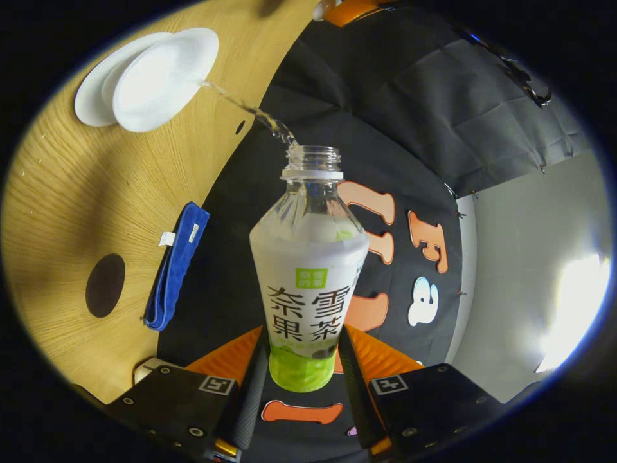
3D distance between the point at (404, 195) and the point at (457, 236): 24.9 inches
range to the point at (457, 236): 43.4 inches
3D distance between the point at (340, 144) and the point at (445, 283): 36.9 inches
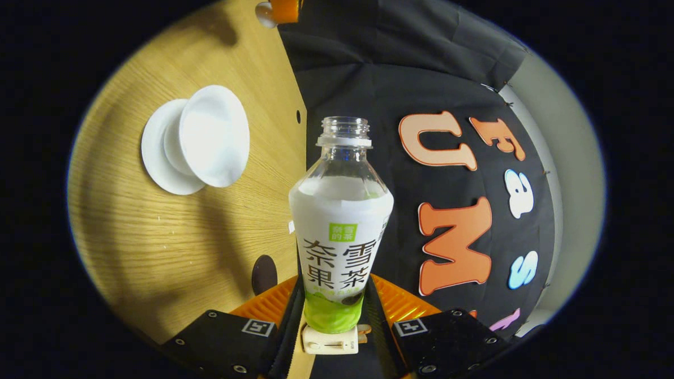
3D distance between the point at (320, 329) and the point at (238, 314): 3.6 inches
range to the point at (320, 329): 4.7 inches
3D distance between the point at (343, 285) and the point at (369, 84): 34.2 inches
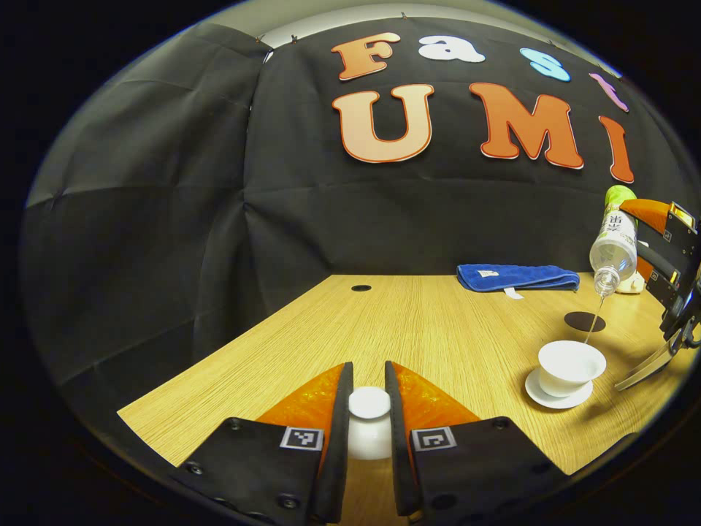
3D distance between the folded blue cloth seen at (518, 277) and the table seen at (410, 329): 15.1 inches
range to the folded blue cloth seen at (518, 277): 20.3 inches
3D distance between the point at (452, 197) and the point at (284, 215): 20.8 inches
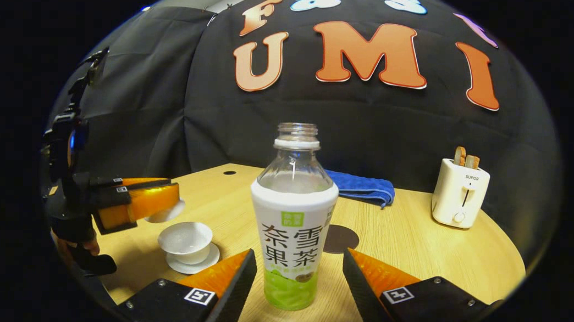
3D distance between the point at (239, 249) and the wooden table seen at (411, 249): 11.6 inches
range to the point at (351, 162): 21.3 inches
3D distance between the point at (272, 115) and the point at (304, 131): 22.4 inches
